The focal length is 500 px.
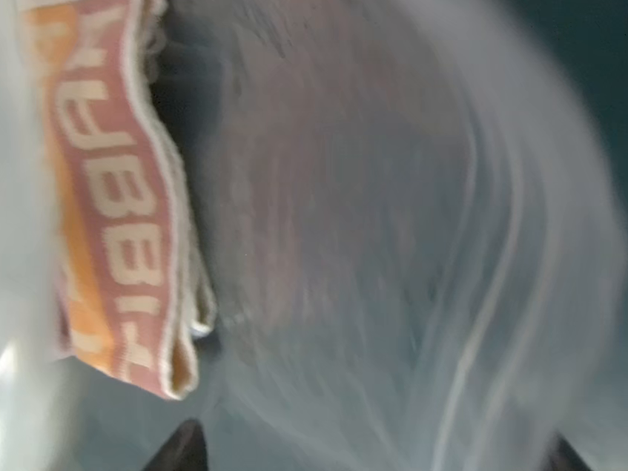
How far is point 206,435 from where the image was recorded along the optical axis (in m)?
0.31

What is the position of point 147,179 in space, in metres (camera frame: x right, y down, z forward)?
(-0.085, -0.028, 0.260)

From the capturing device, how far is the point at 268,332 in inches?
10.16

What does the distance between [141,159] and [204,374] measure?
0.12m

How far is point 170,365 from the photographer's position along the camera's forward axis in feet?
0.93

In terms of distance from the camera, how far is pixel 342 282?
0.22 metres

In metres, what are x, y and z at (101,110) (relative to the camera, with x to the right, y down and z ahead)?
(-0.109, -0.062, 0.259)

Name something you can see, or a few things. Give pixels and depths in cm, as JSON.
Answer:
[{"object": "towel", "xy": [121, 193], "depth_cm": 27.2}]

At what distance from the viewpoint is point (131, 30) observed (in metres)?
0.24

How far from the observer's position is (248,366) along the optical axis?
0.893 ft

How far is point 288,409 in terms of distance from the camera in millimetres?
259

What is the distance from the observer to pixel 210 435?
304 mm
